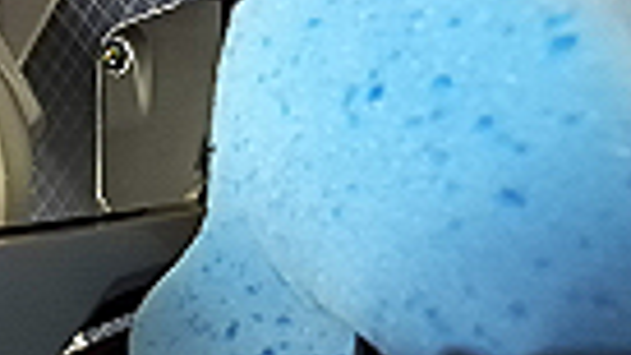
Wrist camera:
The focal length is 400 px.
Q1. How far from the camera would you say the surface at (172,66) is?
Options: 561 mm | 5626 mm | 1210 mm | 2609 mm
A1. 561 mm

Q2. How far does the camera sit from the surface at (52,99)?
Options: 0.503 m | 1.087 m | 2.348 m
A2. 1.087 m

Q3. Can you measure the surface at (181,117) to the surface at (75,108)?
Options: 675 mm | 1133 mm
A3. 675 mm

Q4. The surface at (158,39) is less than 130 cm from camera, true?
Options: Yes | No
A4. Yes

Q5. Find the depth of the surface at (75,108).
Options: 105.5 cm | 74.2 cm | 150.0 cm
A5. 105.5 cm

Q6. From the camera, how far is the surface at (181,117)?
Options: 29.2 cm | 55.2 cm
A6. 55.2 cm

